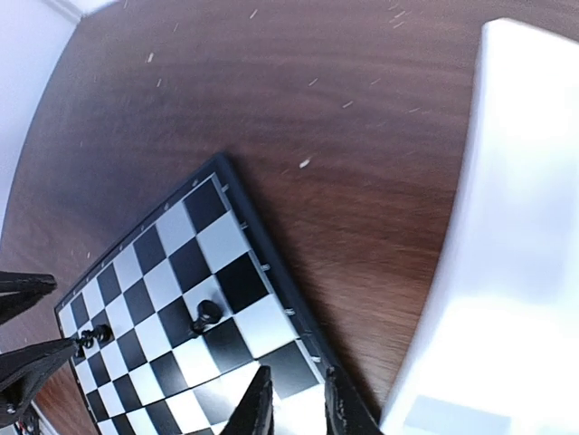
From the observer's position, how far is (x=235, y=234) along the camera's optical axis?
0.664ft

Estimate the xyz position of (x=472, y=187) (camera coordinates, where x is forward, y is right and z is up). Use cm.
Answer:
(13.6, 9.0, 1.4)

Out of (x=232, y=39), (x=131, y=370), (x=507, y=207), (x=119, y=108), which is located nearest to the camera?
(x=507, y=207)

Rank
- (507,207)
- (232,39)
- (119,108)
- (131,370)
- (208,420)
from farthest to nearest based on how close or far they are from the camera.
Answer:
1. (119,108)
2. (232,39)
3. (131,370)
4. (208,420)
5. (507,207)

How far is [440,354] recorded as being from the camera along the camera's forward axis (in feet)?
0.514

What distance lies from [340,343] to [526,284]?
124mm

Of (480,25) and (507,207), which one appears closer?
(507,207)

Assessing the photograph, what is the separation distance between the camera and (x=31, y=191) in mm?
369

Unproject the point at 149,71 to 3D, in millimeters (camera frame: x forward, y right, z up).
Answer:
(300, -166, 165)

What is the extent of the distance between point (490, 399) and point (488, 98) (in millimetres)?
179

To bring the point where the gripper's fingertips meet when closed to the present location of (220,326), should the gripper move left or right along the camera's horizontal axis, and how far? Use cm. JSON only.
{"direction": "left", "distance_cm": 5.1}

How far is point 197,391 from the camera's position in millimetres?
190

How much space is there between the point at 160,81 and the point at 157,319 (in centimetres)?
24.0

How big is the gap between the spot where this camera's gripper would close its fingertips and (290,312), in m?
0.088

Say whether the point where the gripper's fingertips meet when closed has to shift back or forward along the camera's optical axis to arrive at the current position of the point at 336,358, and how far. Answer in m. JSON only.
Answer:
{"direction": "forward", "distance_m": 0.078}

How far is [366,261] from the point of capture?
0.612 ft

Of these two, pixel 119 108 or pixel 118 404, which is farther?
pixel 119 108

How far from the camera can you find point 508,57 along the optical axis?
0.161 meters

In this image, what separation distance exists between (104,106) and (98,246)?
0.589ft

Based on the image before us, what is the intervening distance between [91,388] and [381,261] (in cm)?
30.1

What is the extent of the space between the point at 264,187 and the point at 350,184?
0.062m

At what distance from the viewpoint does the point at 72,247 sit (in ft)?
0.963

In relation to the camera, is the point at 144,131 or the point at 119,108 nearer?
the point at 144,131

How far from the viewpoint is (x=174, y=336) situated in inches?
8.07

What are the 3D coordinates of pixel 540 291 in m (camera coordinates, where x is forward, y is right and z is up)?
(0.141, 0.150, -0.046)

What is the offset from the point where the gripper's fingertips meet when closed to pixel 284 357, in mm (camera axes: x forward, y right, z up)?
(83, -7, -33)

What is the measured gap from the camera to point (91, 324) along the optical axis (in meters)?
0.240
